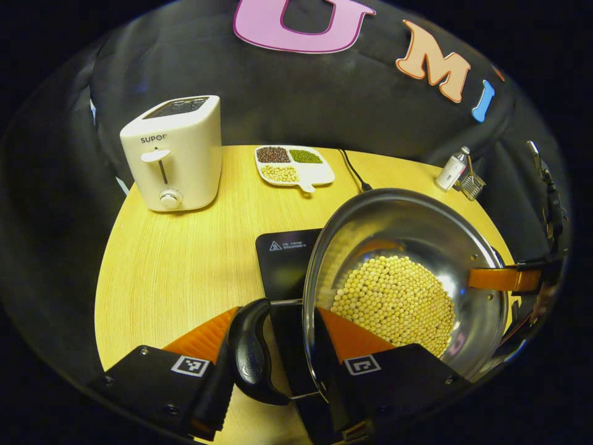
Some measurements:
depth from camera for the divided bean tray at <293, 165>
Use a full sentence.
=> The depth of the divided bean tray at <293, 165> is 36.9 centimeters.
depth from camera for the pot at <376, 212>
Use a full sentence.
=> The depth of the pot at <376, 212> is 18.1 centimeters.
depth from camera for the soybeans at <396, 303>
Use a full sentence.
=> The depth of the soybeans at <396, 303> is 16.8 centimeters.
